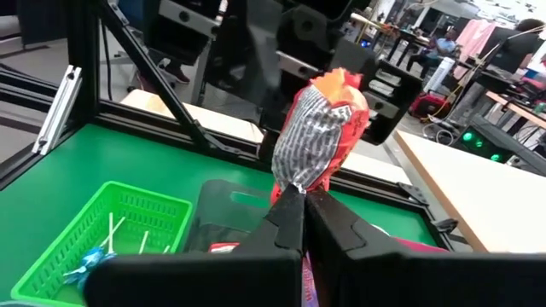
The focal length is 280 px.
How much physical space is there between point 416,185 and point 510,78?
3.455 meters

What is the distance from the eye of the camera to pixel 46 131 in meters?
0.431

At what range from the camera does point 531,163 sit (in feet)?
8.176

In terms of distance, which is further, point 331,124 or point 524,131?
point 524,131

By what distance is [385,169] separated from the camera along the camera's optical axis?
758 mm

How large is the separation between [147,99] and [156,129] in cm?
16.0

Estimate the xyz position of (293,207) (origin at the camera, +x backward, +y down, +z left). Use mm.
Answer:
(-82, 16, -6)

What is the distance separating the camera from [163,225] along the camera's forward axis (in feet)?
1.220

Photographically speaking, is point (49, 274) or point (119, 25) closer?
point (49, 274)

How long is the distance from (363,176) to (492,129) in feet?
10.622

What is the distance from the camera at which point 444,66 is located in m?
3.634

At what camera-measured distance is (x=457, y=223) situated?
64.6 cm

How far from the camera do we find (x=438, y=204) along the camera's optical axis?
0.707 meters

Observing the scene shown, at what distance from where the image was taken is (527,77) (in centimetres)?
307.0

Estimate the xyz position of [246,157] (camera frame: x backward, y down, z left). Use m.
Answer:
(-0.573, 0.008, 0.053)

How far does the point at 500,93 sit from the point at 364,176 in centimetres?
354.0

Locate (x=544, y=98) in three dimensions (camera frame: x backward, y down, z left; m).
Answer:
(-2.911, -0.582, -2.893)

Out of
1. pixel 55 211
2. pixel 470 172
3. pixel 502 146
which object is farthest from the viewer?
pixel 502 146

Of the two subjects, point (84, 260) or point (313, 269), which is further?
point (84, 260)

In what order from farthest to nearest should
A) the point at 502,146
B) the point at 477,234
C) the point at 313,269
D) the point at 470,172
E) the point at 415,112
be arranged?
the point at 415,112 → the point at 502,146 → the point at 470,172 → the point at 477,234 → the point at 313,269

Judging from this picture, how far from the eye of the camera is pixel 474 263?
3.4 cm

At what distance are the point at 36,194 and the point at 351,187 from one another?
54.3cm

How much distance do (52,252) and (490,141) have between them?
11.750ft
